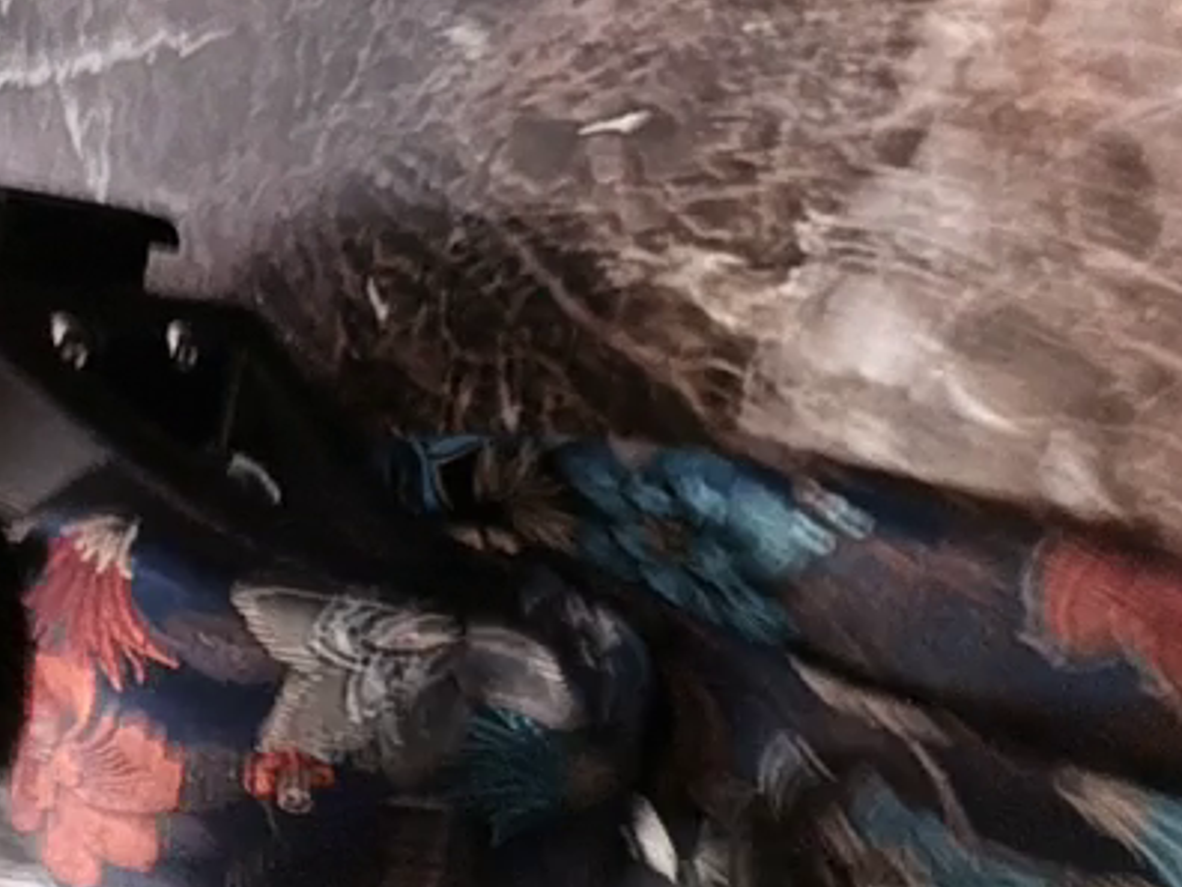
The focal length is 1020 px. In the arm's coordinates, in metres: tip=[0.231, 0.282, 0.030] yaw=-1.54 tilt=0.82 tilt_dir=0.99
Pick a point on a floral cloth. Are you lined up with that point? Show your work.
Floral cloth: pixel (613, 739)
Going straight down, the gripper lands at: (661, 801)
Offset right in the image ≈ -0.003 m
Offset up in the image ≈ 0.009 m
Image right, in the arm's axes = (cos(yaw), sin(yaw)) = (cos(-1.54), sin(-1.54)) = (0.031, -1.000)
Image up, in the arm's axes = (-sin(yaw), cos(yaw)) = (1.000, 0.031)
Move = offset right * image right + offset up * image up = -0.003 * (0.031, -1.000) + 0.009 * (1.000, 0.031) = (0.009, 0.003) m
Goal = tip + move = (0.231, 0.282) + (0.009, 0.003) = (0.240, 0.285) m
Distance to move = sqrt(0.009^2 + 0.003^2) = 0.009 m
Lined up (within 0.02 m)? 0.009 < 0.02, so yes
